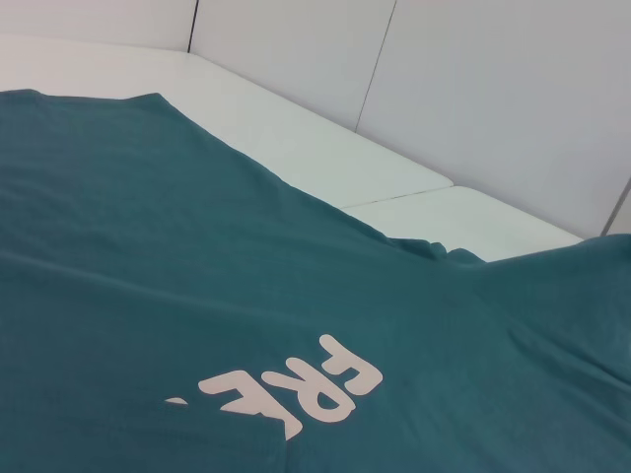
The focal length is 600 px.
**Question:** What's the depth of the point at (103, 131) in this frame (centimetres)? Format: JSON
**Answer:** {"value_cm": 60.9}

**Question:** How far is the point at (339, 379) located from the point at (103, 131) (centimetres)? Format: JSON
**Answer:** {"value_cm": 39.3}

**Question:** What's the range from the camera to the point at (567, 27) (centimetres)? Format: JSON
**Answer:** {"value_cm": 74.1}

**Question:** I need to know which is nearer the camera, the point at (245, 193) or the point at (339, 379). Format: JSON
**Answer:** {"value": "point at (339, 379)"}

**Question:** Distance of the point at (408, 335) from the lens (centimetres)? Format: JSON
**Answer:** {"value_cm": 41.6}

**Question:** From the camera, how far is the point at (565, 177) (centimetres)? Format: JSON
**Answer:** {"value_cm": 77.0}

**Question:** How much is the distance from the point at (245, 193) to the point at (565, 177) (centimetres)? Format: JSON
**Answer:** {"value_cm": 43.6}

